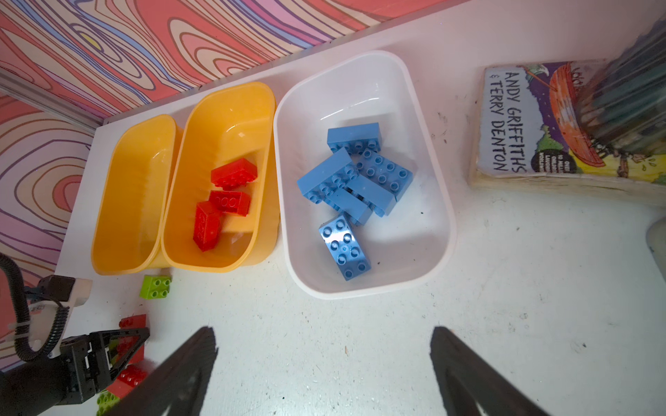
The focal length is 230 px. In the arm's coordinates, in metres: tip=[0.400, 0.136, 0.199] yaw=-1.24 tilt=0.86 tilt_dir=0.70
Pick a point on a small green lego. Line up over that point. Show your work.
Small green lego: at (156, 286)
Spot straight below the gripper: (381, 307)
Gap right in the picture ~ -0.340 m
Gap up in the picture ~ 0.023 m
Picture right, in the arm's axes = (cos(yaw), sin(yaw)) = (cos(-1.24), sin(-1.24)) = (0.325, -0.946)
Picture up, in the arm's axes = (-sin(yaw), cos(yaw)) = (0.946, 0.325)
Move = gap right * picture right + gap up * picture up = -0.340 * (0.325, -0.946) + 0.023 * (0.946, 0.325) = (-0.089, 0.329) m
Goal = tip + move = (0.400, 0.136) + (-0.089, 0.329) = (0.311, 0.465) m
Length of the move = sqrt((-0.089)**2 + 0.329**2) = 0.341 m
Already lined up (within 0.02 m)? 0.341 >= 0.02, so no
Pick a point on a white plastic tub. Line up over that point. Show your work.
White plastic tub: at (361, 91)
Spot straight below the gripper: (381, 307)
Gap right in the picture ~ 0.001 m
Gap up in the picture ~ 0.251 m
Picture right, in the arm's axes = (cos(yaw), sin(yaw)) = (cos(-1.24), sin(-1.24)) = (0.325, -0.946)
Picture up, in the arm's axes = (-sin(yaw), cos(yaw)) = (0.946, 0.325)
Move = gap right * picture right + gap up * picture up = 0.001 * (0.325, -0.946) + 0.251 * (0.946, 0.325) = (0.238, 0.081) m
Goal = tip + move = (0.400, 0.136) + (0.238, 0.081) = (0.638, 0.217) m
Length of the move = sqrt(0.238**2 + 0.081**2) = 0.251 m
Already lined up (within 0.02 m)? 0.251 >= 0.02, so no
